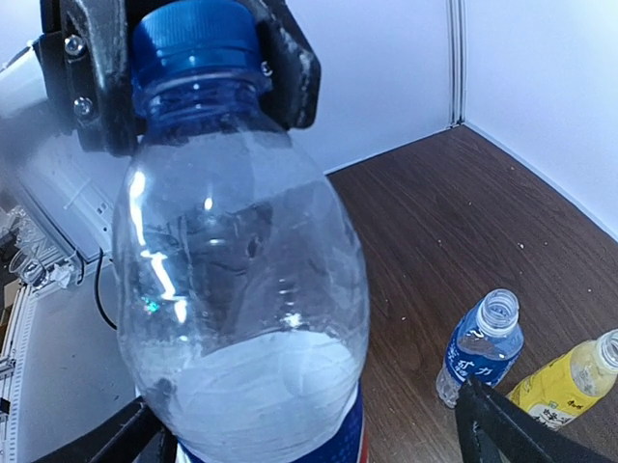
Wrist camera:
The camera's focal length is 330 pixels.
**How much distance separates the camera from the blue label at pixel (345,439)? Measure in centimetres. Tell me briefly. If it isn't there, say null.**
7.3 cm.

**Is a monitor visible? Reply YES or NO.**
NO

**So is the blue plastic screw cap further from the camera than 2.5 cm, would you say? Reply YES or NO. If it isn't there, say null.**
YES

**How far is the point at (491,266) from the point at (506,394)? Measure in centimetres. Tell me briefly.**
20.0 cm

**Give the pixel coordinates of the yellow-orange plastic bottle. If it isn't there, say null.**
(564,384)

